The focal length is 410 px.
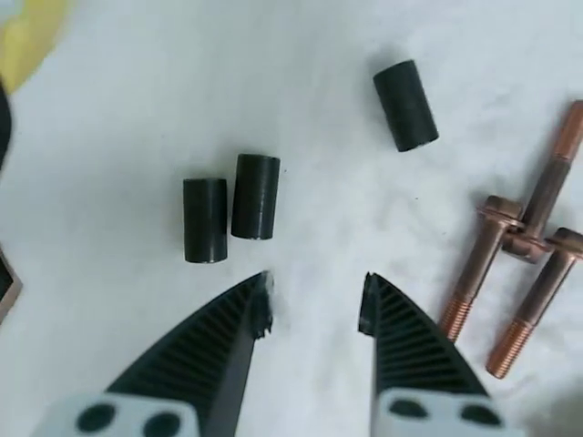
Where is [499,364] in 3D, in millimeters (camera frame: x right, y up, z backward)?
(94, -68, -193)

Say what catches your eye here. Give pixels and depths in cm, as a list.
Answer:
- lone sleeve (405, 105): 16.6 cm

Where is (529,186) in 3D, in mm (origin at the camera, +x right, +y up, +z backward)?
(105, 15, -189)

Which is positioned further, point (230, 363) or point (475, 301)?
point (475, 301)

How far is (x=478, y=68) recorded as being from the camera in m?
0.18

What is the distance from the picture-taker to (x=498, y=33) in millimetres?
179

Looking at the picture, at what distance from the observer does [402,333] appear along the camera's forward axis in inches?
3.95

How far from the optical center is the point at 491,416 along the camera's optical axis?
75 mm

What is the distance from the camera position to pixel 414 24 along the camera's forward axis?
6.92 inches

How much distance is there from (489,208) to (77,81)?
0.18 metres

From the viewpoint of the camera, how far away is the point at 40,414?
0.602 ft

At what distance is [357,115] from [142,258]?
0.11 m

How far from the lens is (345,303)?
18.8cm

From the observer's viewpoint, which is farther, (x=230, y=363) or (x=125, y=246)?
(x=125, y=246)

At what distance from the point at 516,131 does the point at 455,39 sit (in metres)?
0.05

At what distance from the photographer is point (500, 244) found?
0.18 m

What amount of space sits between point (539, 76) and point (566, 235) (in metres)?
0.07
